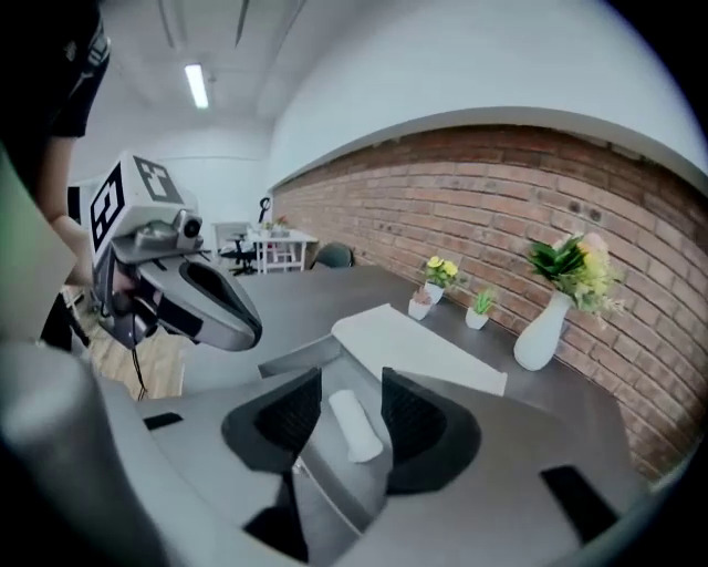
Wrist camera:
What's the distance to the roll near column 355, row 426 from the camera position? 16.2 centimeters
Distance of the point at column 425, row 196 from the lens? 62.5 centimeters
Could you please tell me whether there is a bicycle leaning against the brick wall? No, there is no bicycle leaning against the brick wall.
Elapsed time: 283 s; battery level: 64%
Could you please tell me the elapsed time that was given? 283 s
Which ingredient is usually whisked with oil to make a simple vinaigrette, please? Vinegar
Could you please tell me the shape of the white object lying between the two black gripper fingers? It is long and roughly cylindrical.
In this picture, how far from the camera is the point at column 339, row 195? 112.1 centimeters
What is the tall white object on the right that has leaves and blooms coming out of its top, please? It is a vase holding flowers.
